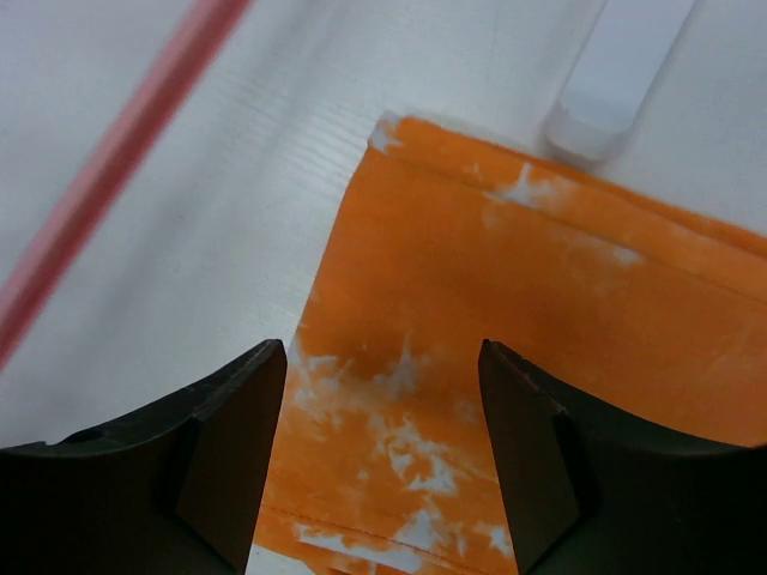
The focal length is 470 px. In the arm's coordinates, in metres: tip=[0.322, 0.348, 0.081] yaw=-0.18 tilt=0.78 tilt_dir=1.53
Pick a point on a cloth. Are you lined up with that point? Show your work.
Cloth: pixel (467, 240)
Going straight down, the gripper lands at: (398, 324)
Gap right in the picture ≈ 0.028 m
Gap up in the picture ≈ 0.035 m
Picture right, in the arm's axes = (cos(yaw), sin(yaw)) = (cos(-0.18), sin(-0.18)) = (0.984, -0.179)
Picture up, in the arm's axes = (-sin(yaw), cos(yaw)) = (0.179, 0.984)
Move = gap right · picture right + gap up · picture up = 0.028 · (0.984, -0.179) + 0.035 · (0.179, 0.984) = (0.034, 0.029) m
Goal = tip + move = (0.322, 0.348) + (0.034, 0.029) = (0.356, 0.377) m
Length of the move = √(0.034² + 0.029²) = 0.045 m
Lined up (within 0.02 m)? 0.045 ≥ 0.02, so no
